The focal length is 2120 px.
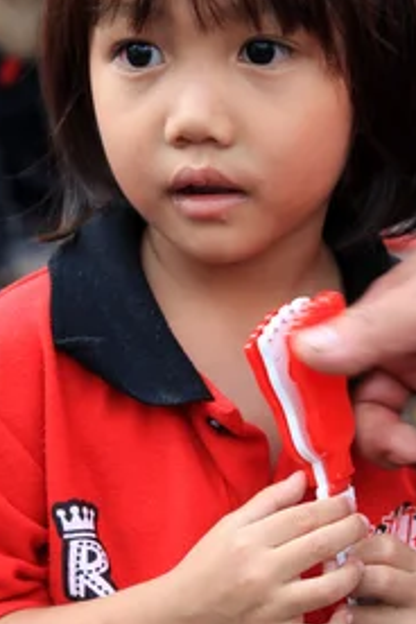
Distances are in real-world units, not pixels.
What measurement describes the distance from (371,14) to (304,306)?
0.24 meters

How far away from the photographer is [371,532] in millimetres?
1701

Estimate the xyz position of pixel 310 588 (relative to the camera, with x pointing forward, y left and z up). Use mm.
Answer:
(1574, -77, -206)

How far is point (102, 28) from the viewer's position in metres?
1.68

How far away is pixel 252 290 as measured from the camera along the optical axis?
69.0 inches

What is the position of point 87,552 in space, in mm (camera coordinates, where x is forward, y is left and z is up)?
(1677, 96, -191)

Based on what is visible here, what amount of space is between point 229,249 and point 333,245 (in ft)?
0.69

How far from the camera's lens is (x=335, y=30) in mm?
1662

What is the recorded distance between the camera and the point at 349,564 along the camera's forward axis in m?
1.62

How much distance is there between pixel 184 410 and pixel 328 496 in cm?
14

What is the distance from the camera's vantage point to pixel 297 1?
64.1 inches

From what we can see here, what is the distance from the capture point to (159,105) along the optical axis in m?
1.61

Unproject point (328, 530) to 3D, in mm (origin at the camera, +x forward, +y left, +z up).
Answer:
(1578, -90, -163)

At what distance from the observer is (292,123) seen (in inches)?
64.4

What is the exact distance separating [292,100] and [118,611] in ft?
1.36

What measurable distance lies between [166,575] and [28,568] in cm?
12

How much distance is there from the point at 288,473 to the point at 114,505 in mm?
140

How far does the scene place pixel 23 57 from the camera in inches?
270
